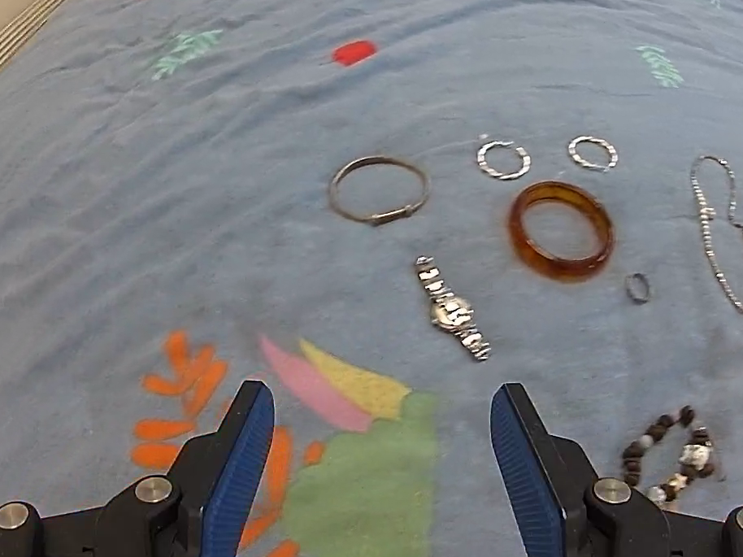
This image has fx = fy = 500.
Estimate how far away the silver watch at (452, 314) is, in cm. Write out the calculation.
Real size ≈ 7.2 cm
Edge pixels: (414, 267), (487, 358)
Size in pixels = √((487 - 414)² + (358 - 267)²) = 117 px
Depth = focal length × real size / size in pixels = 500 × 7.2 / 117 = 30.8 cm
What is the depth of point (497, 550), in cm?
21.5
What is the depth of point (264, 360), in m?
0.275
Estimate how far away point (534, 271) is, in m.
0.311
